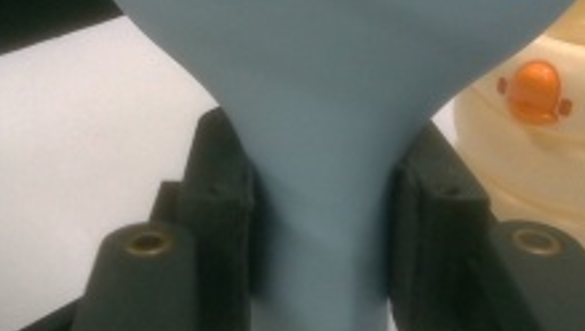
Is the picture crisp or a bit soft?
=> A bit soft and blurry
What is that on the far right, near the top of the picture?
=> A cream rounded object with an orange knob
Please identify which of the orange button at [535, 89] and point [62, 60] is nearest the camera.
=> The orange button at [535, 89]
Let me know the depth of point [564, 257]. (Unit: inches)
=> Approx. 2.9 inches
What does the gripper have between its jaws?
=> A smooth blue-grey object that widens upward
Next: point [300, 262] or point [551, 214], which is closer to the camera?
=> Point [300, 262]
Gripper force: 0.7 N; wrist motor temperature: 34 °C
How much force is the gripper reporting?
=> The gripper is reporting a force of 0.7 N.
